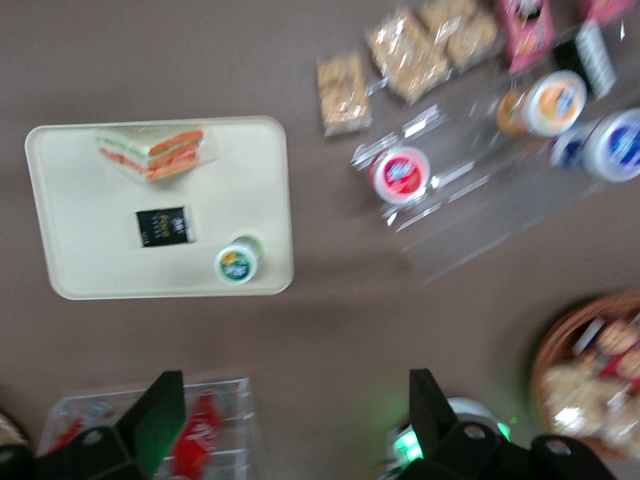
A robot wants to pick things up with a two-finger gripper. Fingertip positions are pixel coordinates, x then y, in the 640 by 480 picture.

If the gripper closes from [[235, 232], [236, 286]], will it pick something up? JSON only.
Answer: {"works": true}

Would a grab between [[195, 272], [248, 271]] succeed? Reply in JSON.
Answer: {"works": false, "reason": "finger_hits_object"}

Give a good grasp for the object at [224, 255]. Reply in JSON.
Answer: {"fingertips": [[217, 244], [261, 275]]}

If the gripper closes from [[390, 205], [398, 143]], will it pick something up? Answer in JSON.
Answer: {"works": true}

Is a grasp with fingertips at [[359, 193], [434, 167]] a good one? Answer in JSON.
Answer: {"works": true}

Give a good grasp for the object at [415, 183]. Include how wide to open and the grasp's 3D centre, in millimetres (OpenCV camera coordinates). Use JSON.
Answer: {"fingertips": [[386, 208], [404, 140]], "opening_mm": 78, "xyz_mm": [80, -75, 439]}

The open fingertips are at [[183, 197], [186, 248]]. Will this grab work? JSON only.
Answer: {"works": true}

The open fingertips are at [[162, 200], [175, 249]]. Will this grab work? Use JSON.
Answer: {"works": true}

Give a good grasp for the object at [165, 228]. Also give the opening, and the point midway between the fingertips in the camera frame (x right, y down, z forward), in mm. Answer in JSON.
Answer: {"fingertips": [[163, 200], [173, 249]], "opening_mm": 75, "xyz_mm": [-237, -23, 583]}

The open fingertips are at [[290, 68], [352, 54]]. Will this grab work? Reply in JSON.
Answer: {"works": false, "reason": "finger_hits_object"}

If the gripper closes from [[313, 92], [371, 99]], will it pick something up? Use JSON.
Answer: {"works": true}

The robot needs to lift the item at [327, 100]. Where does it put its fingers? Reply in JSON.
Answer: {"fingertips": [[312, 99], [372, 91]]}

